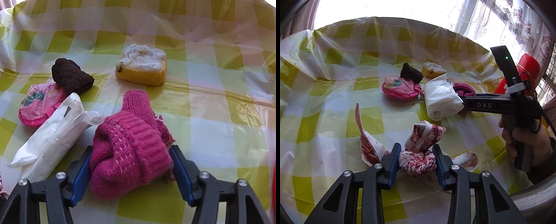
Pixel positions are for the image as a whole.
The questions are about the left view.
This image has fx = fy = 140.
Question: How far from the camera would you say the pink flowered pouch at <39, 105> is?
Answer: Approximately 13.8 centimetres

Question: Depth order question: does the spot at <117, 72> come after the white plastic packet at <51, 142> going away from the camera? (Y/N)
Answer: Y

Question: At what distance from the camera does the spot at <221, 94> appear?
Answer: Approximately 16.9 centimetres

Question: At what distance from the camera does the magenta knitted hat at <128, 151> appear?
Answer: Approximately 8.2 centimetres

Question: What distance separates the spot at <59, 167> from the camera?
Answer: Approximately 11.4 centimetres

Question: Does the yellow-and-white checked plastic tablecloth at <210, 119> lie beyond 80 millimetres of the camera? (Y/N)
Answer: Y

